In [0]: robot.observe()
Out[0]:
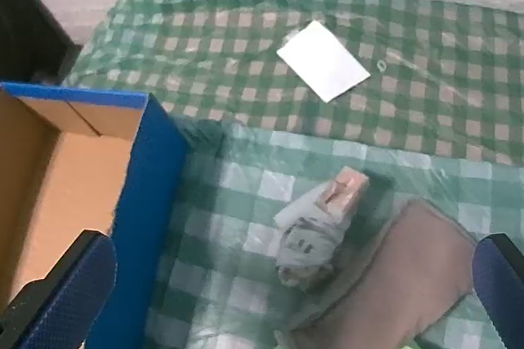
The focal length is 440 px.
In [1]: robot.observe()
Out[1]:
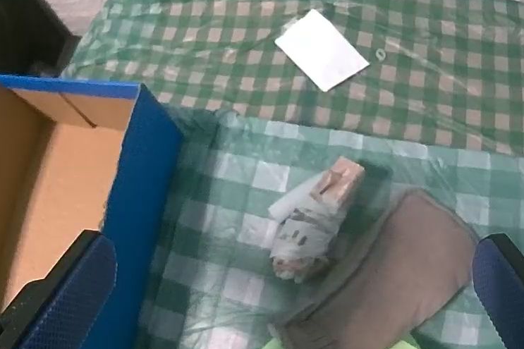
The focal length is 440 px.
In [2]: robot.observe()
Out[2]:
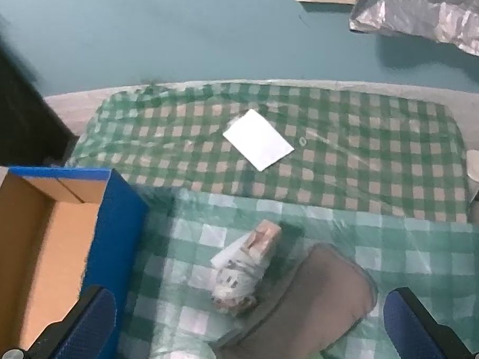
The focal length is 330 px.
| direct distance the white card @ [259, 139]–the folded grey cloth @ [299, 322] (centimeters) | 62.5 |
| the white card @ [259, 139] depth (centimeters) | 88.0 |
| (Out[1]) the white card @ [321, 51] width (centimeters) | 12.0 |
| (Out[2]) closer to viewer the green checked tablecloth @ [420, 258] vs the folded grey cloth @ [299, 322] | folded grey cloth |
